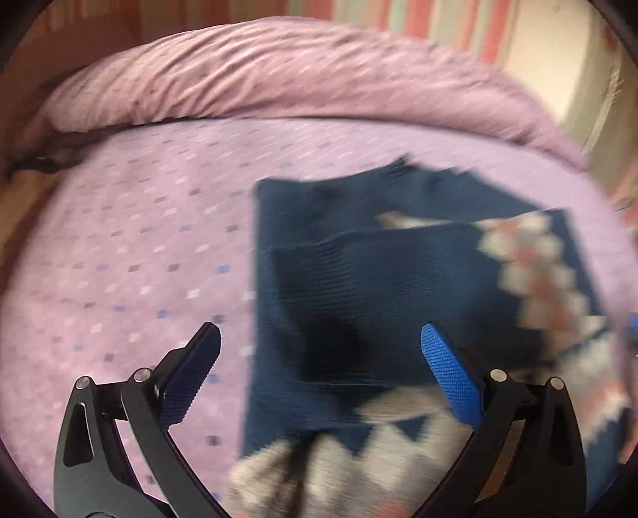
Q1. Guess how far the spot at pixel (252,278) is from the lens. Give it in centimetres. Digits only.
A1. 20.7

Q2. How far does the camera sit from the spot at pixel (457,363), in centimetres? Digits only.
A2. 7.4

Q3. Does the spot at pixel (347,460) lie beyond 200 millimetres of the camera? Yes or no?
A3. no

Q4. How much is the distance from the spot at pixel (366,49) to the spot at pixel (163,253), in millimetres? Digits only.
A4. 510

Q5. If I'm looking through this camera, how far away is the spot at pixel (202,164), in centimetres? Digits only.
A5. 28.8

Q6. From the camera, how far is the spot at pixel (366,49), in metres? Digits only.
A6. 0.363

